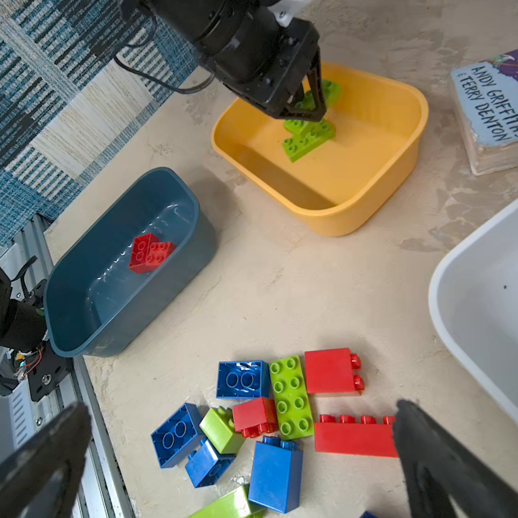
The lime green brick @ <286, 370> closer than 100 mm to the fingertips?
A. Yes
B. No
B. No
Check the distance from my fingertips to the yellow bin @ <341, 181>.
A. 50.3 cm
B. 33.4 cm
B. 33.4 cm
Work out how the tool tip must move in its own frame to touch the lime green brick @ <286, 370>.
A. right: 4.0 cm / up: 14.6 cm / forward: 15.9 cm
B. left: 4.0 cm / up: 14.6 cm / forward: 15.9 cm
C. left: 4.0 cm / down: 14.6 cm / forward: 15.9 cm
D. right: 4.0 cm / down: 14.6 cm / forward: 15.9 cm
D. right: 4.0 cm / down: 14.6 cm / forward: 15.9 cm
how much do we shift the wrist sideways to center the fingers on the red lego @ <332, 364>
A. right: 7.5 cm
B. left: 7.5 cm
A. right: 7.5 cm
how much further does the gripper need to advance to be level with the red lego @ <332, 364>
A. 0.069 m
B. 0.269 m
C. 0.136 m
C. 0.136 m
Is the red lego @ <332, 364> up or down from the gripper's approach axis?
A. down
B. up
A. down
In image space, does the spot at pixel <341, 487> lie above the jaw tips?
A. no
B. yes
A. no
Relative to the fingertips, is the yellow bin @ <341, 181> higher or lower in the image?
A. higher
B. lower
A. higher
